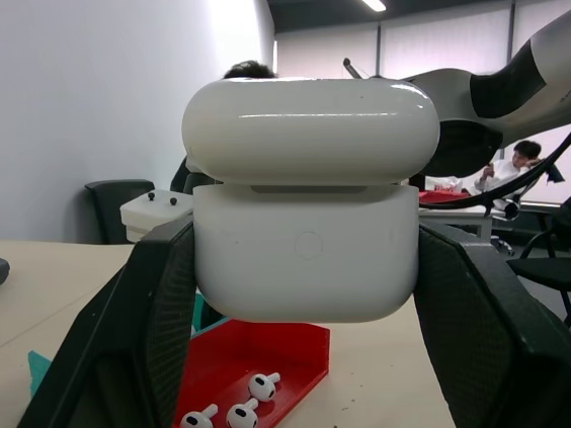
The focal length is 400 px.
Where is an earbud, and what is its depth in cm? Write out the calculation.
Location: (196, 425)
Endpoints: (182, 420), (212, 426)
Apparent size = sqrt((212 - 182)^2 + (426 - 420)^2) = 31 px
Physical size ≈ 1.8 cm
Distance from the camera = focal length * physical size / apparent size = 400 * 1.8 / 31 = 23.2 cm
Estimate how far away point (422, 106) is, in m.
0.08
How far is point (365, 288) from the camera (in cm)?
8.5
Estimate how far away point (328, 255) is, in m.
0.09
